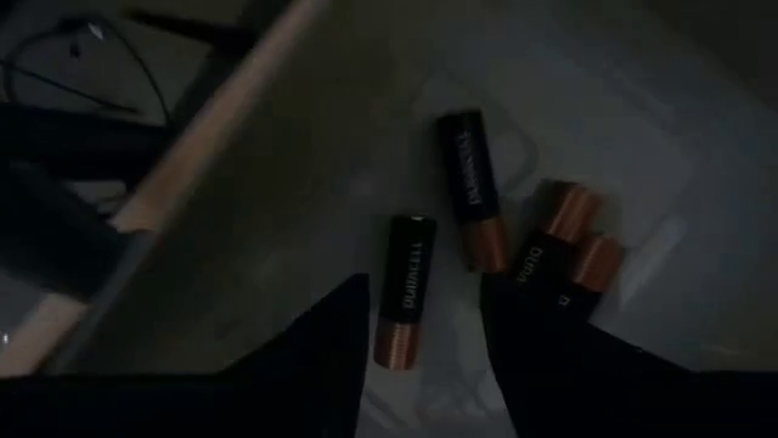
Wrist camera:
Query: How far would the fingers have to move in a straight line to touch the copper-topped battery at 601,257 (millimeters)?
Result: Around 54 mm, I'd say.
